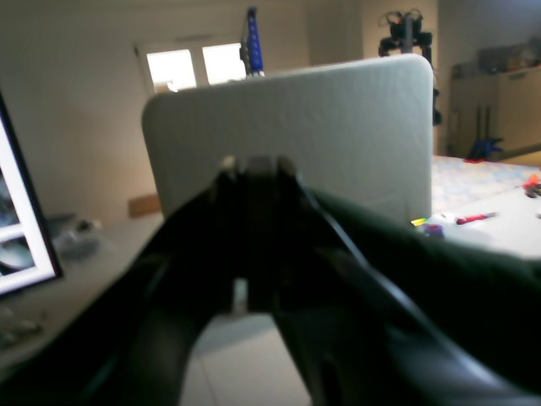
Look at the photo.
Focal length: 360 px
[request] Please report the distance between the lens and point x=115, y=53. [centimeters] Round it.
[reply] 322 centimeters
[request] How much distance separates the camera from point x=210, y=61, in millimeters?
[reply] 3624 millimeters
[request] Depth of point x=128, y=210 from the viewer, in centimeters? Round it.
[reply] 347 centimeters
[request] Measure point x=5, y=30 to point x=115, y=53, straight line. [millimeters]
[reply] 840 millimeters
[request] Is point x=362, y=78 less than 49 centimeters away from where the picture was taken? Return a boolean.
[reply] false
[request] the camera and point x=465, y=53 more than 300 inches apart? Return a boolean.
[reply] false
